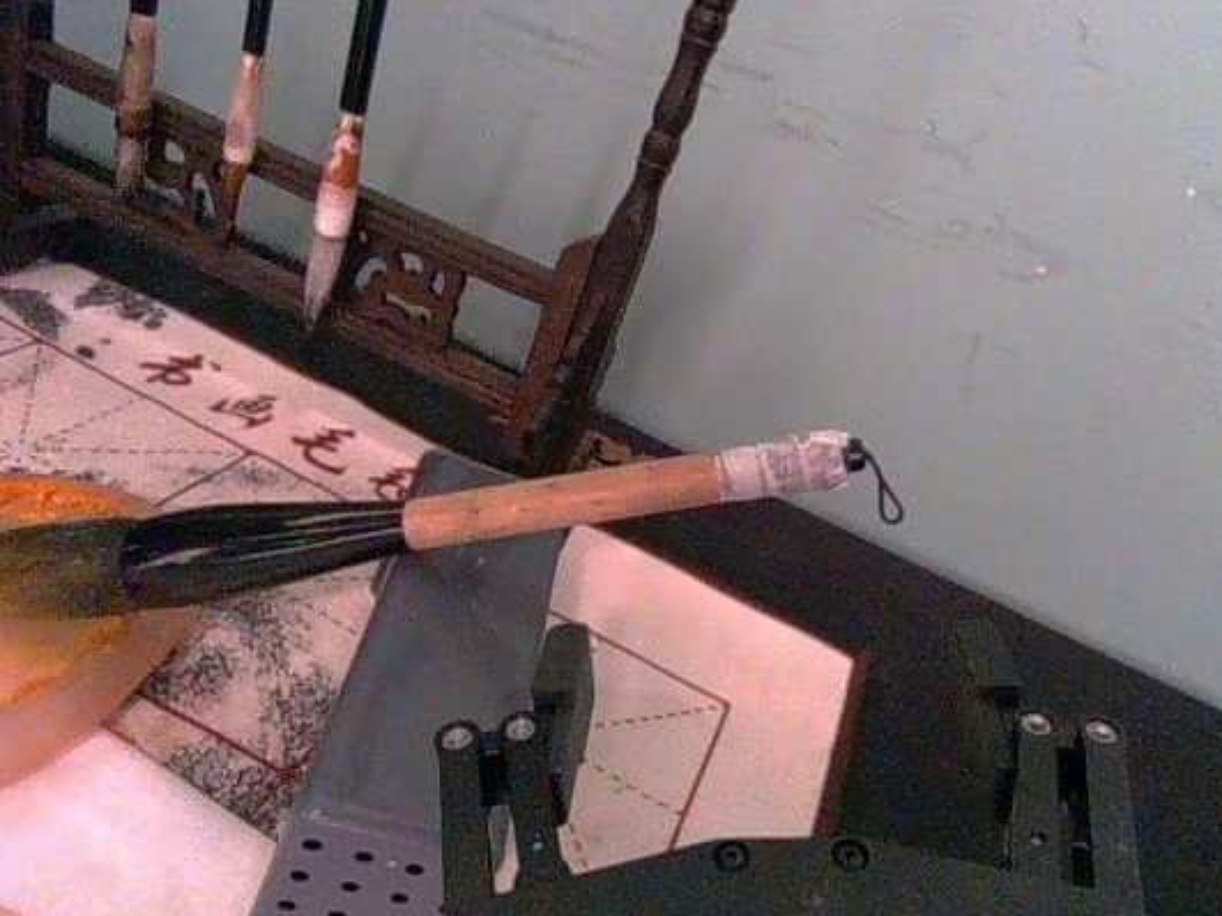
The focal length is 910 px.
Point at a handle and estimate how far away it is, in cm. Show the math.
Position in the image: (790, 466)
Edges: (404, 523), (843, 457)
Apparent span = sqrt((843 - 404)^2 + (523 - 457)^2) = 444 px
True span: about 11.2 cm
Distance from the camera = focal length * true span / apparent span = 910 * 11.2 / 444 = 23.0 cm
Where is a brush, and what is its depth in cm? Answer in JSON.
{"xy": [116, 565], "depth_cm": 23.0}
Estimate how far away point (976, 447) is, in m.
0.42
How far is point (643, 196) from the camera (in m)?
0.30
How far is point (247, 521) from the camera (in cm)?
24.1
